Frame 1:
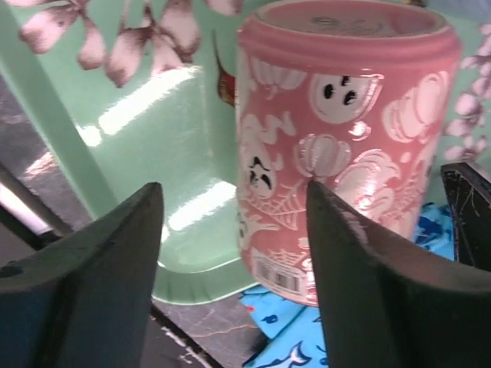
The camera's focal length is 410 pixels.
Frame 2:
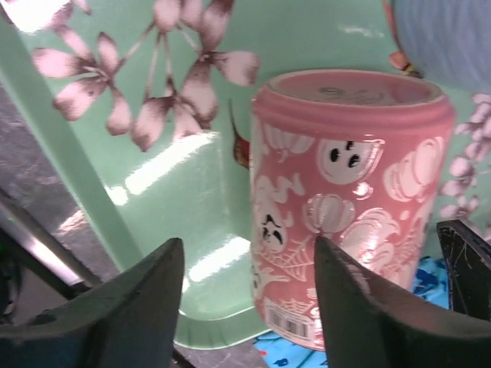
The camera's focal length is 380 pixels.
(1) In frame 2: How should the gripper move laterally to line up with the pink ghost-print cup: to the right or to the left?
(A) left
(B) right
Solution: B
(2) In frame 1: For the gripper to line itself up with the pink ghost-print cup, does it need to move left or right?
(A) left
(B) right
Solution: B
